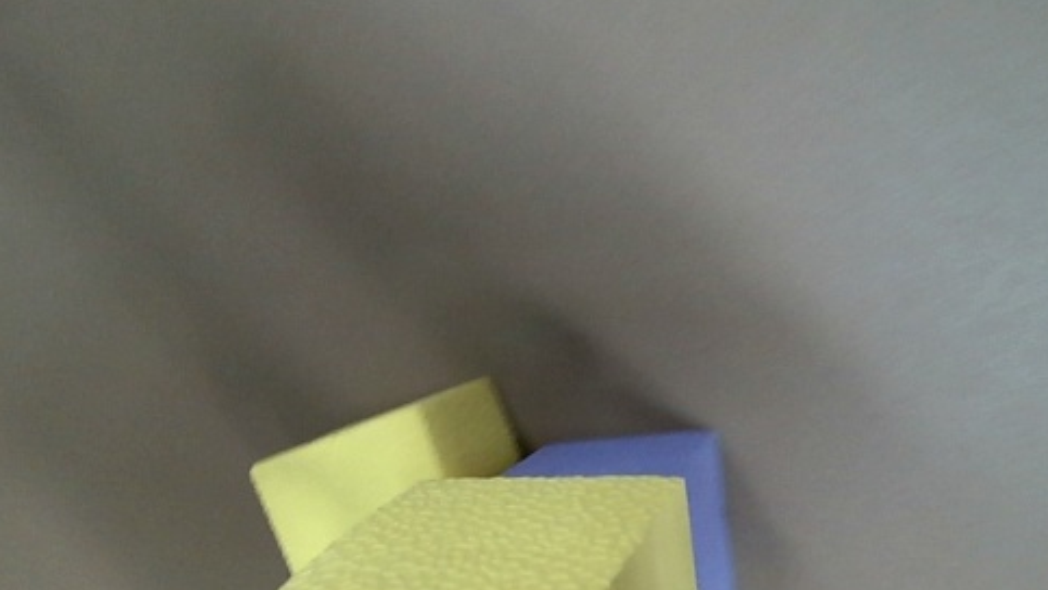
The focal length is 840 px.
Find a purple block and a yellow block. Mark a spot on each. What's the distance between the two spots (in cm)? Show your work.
Purple block: pixel (688, 454), depth ≈ 25.8 cm
Yellow block: pixel (322, 486), depth ≈ 25.1 cm
Difference across the image ≈ 11.1 cm
Depth difference = 25.8 - 25.1 = 0.7 cm
Distance = √(difference across the image² + depth difference²) = √(11.1² + 0.7²) = 11.1 cm
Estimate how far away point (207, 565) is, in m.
0.342
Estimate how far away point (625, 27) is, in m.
0.260
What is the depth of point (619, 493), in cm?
16.0
